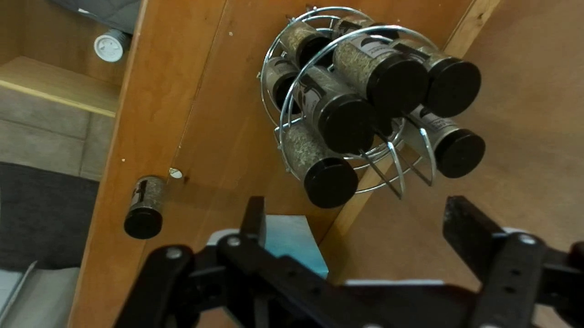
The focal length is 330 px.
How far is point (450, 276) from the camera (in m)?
0.386
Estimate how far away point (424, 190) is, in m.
0.445
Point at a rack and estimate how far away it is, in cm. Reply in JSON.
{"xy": [317, 15], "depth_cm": 40.6}
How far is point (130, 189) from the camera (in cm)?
47.8
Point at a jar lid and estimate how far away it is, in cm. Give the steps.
Pixel: (331, 179)
Endpoints: (308, 197), (352, 168)
Apparent size = √((352 − 308)² + (197 − 168)²) = 53 px
Actual size ≈ 4.1 cm
Distance = focal length × actual size ÷ apparent size = 330 × 4.1 ÷ 53 = 25.5 cm
